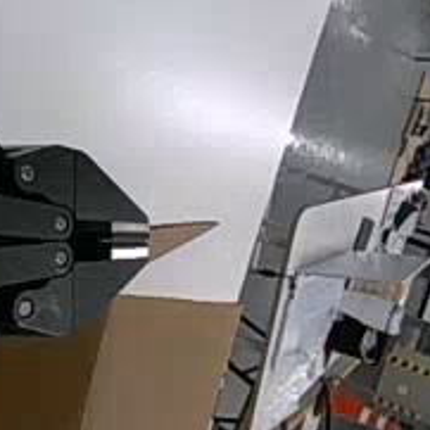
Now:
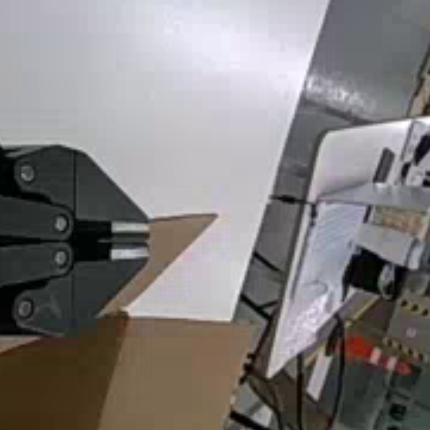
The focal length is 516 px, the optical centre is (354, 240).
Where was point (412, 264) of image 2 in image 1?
[393, 330]
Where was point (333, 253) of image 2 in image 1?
[314, 321]
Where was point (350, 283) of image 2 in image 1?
[333, 348]
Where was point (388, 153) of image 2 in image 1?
[367, 221]
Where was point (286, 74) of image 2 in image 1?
[257, 174]
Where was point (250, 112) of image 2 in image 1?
[223, 211]
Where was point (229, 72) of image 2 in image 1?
[202, 180]
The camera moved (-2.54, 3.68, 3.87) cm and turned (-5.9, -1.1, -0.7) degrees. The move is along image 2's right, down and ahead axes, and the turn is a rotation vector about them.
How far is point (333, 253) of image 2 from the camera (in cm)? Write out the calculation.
In image 1: (314, 321)
Lens distortion: small
With the camera's turn undone = (314, 321) rotated by (5.9, 1.1, 0.7) degrees = (324, 267)
Disparity in y = 267 - 253 = 14 px
Pixels from centre = 267 - 240 = 27 px
Depth = (focal length × move down - pixels from centre × move ahead) / disparity = (516 × 3.68 - 27 × 3.87) / 14 = (1898.88 - 104.49) / 14 = 1794.39 / 14 = 128.2 cm
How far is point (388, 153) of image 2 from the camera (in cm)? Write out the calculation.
In image 1: (367, 221)
Lens distortion: small
With the camera's turn undone = (367, 221) rotated by (5.9, 1.1, 0.7) degrees = (378, 168)
Disparity in y = 168 - 153 = 15 px
Pixels from centre = 168 - 240 = -72 px
Depth = (focal length × move down - pixels from centre × move ahead) / disparity = (516 × 3.68 - (-72) × 3.87) / 15 = (1898.88 - (-278.64)) / 15 = 2177.52 / 15 = 145.2 cm
